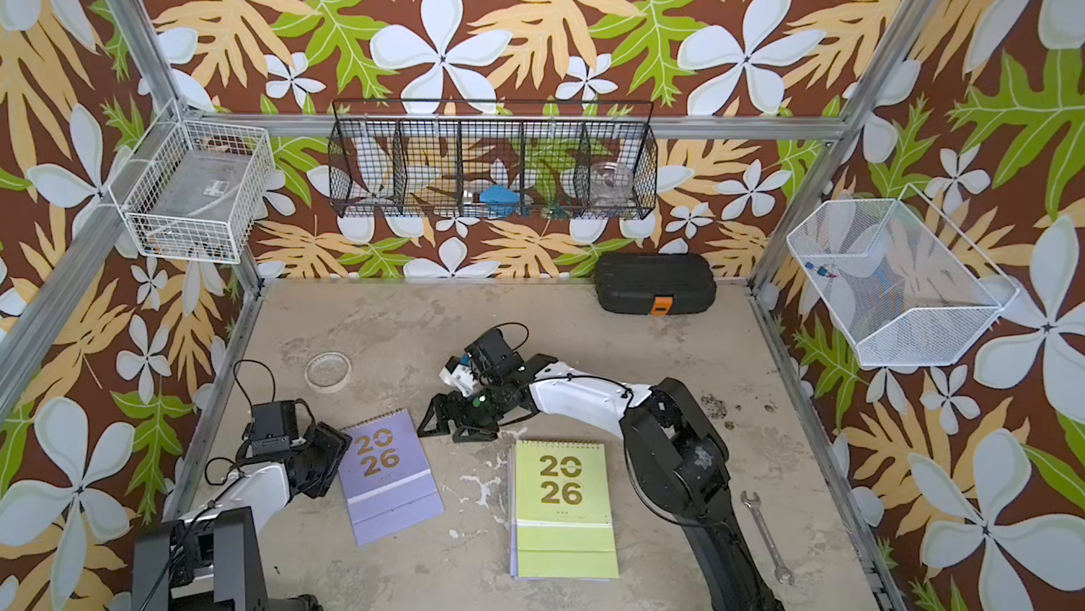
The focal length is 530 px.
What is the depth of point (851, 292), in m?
0.956
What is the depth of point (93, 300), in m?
0.749
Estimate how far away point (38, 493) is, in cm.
65.9
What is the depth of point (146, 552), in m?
0.448
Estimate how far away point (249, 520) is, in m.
0.472
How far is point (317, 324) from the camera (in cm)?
115.3
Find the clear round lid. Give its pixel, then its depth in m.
(329, 371), 1.075 m
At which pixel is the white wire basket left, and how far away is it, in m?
(193, 192), 0.867 m
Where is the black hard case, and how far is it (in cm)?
(638, 283), 117.1 cm
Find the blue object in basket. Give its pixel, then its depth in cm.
(497, 199), 95.9 cm
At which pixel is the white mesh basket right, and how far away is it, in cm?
(907, 288), 82.9 cm
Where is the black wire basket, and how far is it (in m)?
(424, 159), 1.014 m
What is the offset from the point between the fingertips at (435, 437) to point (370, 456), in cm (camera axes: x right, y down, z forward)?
-11.6, 3.5, 0.1
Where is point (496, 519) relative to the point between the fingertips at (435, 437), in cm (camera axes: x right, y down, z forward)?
10.8, 12.7, -5.7
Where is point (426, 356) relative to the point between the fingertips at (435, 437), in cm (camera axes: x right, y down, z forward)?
-3.2, -13.8, 16.2
